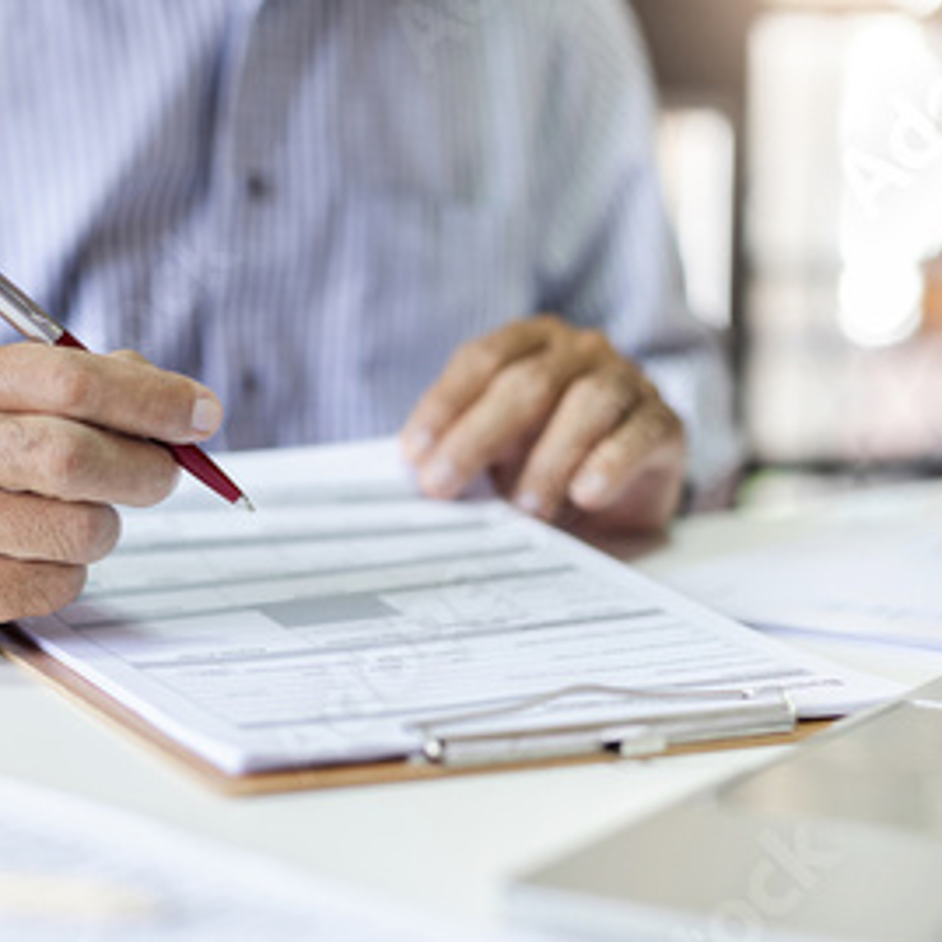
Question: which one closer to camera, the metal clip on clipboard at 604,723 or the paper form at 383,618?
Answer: The metal clip on clipboard

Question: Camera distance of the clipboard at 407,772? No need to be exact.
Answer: About 71 centimetres

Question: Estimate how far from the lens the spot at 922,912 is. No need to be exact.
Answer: About 61 centimetres

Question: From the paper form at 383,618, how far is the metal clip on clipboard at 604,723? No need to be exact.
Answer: About 13 centimetres

